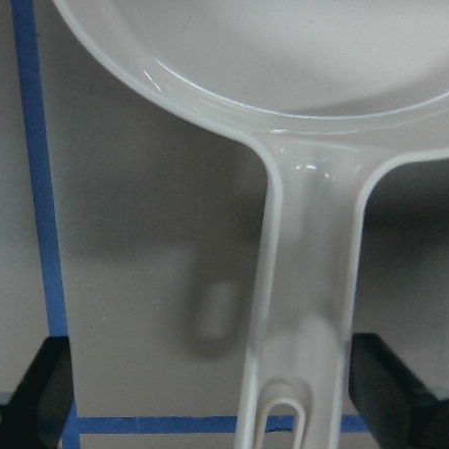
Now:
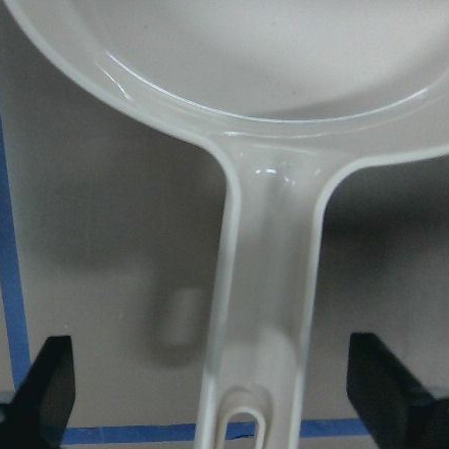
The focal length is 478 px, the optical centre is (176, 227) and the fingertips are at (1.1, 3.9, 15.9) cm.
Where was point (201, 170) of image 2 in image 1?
[239, 168]
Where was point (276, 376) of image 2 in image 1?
[315, 368]
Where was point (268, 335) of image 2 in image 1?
[308, 328]
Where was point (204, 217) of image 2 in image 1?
[242, 213]
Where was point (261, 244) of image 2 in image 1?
[302, 238]
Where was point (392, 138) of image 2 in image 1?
[431, 133]
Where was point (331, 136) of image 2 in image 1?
[370, 132]
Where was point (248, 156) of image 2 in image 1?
[288, 152]
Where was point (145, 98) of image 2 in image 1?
[185, 96]
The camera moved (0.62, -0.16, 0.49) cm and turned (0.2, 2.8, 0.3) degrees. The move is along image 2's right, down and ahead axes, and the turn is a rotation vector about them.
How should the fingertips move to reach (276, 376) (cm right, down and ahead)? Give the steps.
In image 1: (315, 368)
Lens distortion: small
Without the rotation = (315, 368) rotated by (-0.2, -2.8, -0.3) degrees = (291, 367)
Parallax in x = 291 − 276 = 15 px
Pixels from centre = 291 − 176 = 115 px
Depth = (focal length × move right − pixels from centre × move ahead) / parallax = (478 × 0.62 − 115 × 0.49) / 15 = (296.36 − 56.35) / 15 = 240.01 / 15 = 16.0 cm
Right of the camera = (x − centre x) × depth / focal length = (276 − 176) × 16.0 / 478 = 3.3 cm
Down from the camera = (y − centre y) × depth / focal length = (376 − 227) × 16.0 / 478 = 5.0 cm
From the fingertips = (right, down, depth) − fingertips = (3.3, 5.0, 16.0) − (1.1, 3.9, 15.9) = (2.2, 1.1, 0.1) cm
Between the fingers? maybe
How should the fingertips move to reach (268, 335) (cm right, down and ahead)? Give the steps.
In image 1: (308, 328)
Lens distortion: small
Without the rotation = (308, 328) rotated by (-0.2, -2.8, -0.3) degrees = (284, 328)
Parallax in x = 284 − 268 = 16 px
Pixels from centre = 284 − 176 = 108 px
Depth = (focal length × move right − pixels from centre × move ahead) / parallax = (478 × 0.62 − 108 × 0.49) / 16 = (296.36 − 52.92) / 16 = 243.44 / 16 = 15.2 cm
Right of the camera = (x − centre x) × depth / focal length = (268 − 176) × 15.2 / 478 = 2.9 cm
Down from the camera = (y − centre y) × depth / focal length = (335 − 227) × 15.2 / 478 = 3.4 cm
From the fingertips = (right, down, depth) − fingertips = (2.9, 3.4, 15.2) − (1.1, 3.9, 15.9) = (1.8, -0.5, -0.7) cm
Between the fingers? yes
